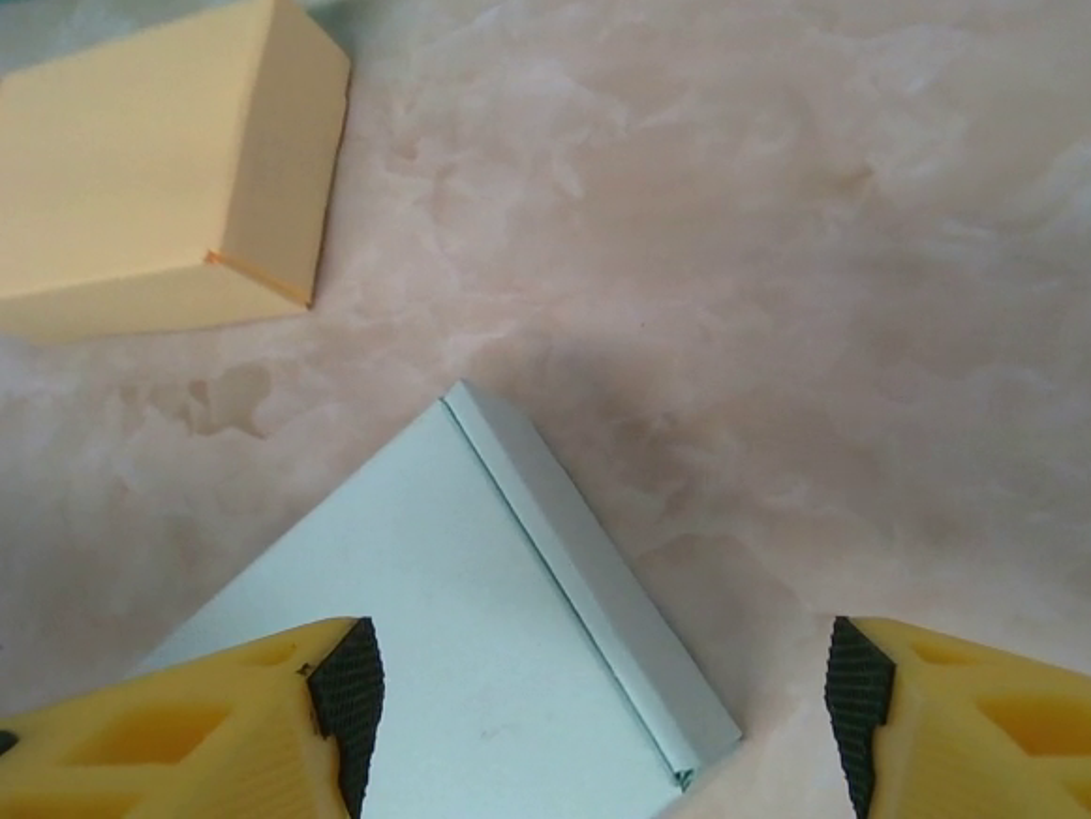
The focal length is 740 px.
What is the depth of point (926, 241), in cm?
19.1
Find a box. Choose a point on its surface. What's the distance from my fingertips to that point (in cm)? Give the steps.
Where the fingertips would meet: pixel (606, 655), depth ≈ 9.3 cm
Box: pixel (169, 153), depth ≈ 24.3 cm
Forward = object depth − fingertip depth = 24.3 − 9.3 = 15.0 cm
Right of the fingertips ≈ -14.4 cm
Down from the fingertips ≈ -10.9 cm
Total distance = √(forward² + right² + down²) = √(15.0² + (-14.4)² + (-10.9)²) = 23.5 cm
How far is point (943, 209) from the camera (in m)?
0.191
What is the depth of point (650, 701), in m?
0.144
